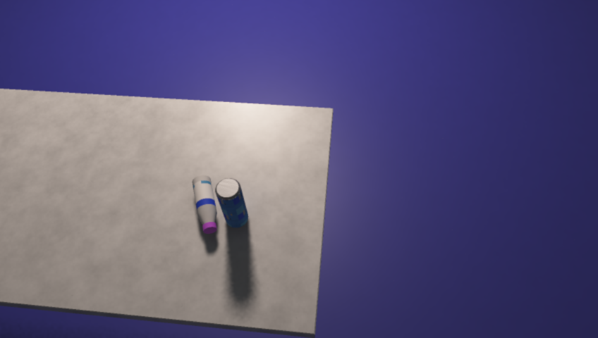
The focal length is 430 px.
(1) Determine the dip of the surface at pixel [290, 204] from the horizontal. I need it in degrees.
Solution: 0
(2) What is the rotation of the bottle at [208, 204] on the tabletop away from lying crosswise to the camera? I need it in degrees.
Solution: 75
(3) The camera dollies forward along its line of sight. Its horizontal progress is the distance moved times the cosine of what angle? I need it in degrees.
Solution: 56
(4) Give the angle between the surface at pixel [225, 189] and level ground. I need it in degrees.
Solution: 0
